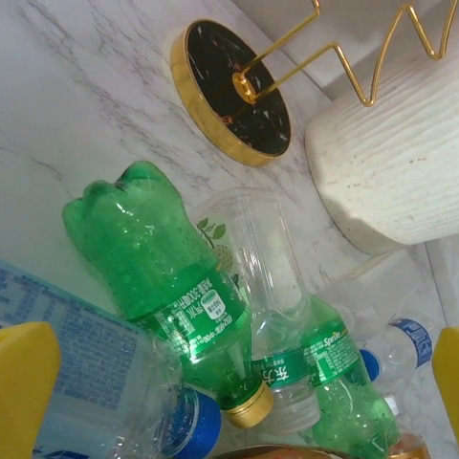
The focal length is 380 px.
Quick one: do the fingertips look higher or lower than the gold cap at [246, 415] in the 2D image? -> Higher.
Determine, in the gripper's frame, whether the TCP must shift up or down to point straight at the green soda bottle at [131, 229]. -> Down.
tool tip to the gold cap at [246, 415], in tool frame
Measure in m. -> Right 0.001 meters / down 0.125 meters / forward 0.063 meters.
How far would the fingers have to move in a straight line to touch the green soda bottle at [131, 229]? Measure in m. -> About 0.114 meters.
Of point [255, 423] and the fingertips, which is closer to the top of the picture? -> The fingertips.
